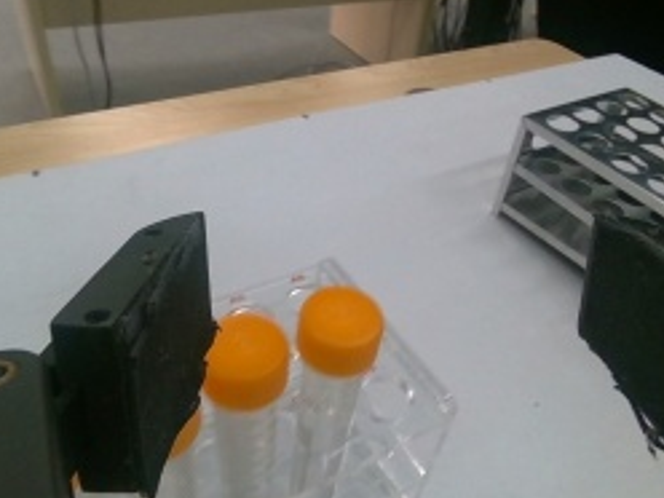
Input: I'm about to grab the orange cap seen at (344, 319). How wide is it?
Output: roughly 2.0 centimetres
Input: Say the depth of the orange cap seen at (344, 319).
Output: roughly 13.7 centimetres
